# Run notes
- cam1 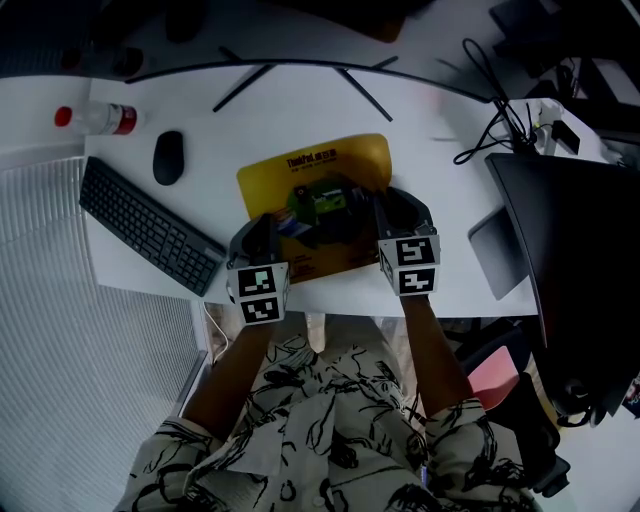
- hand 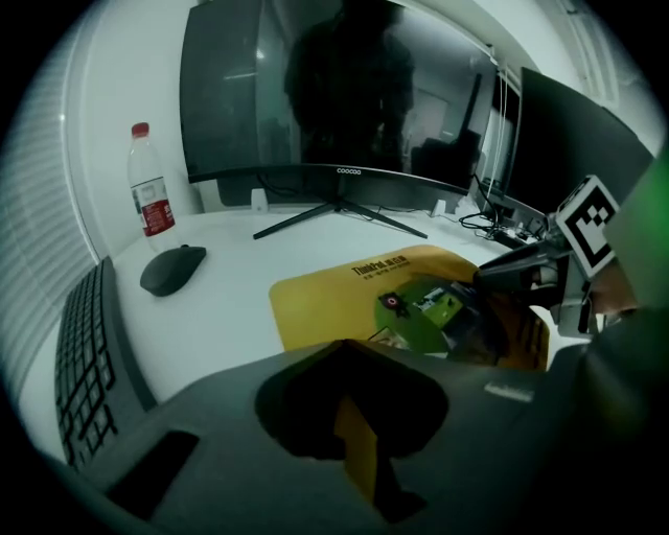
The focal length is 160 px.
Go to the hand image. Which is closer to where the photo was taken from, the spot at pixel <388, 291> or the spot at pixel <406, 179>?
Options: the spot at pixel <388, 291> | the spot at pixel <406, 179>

the spot at pixel <388, 291>

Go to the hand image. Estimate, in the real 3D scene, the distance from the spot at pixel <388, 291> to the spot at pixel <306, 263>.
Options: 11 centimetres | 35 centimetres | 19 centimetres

11 centimetres

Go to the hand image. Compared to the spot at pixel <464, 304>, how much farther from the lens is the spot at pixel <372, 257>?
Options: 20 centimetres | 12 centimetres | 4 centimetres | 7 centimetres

7 centimetres

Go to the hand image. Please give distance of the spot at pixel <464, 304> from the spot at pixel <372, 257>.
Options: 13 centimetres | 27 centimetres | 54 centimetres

13 centimetres

